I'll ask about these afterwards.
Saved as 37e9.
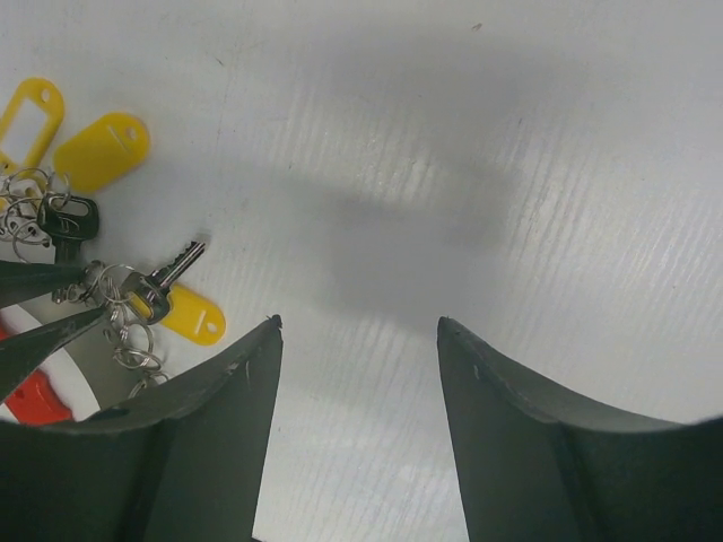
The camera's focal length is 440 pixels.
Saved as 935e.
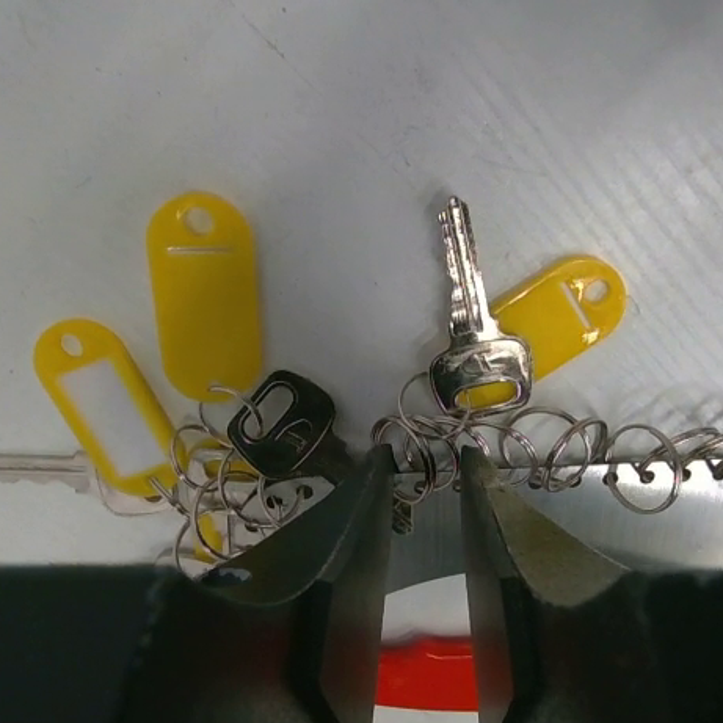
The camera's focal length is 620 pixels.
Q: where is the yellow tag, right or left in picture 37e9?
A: Left.
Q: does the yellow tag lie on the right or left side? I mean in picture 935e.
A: Left.
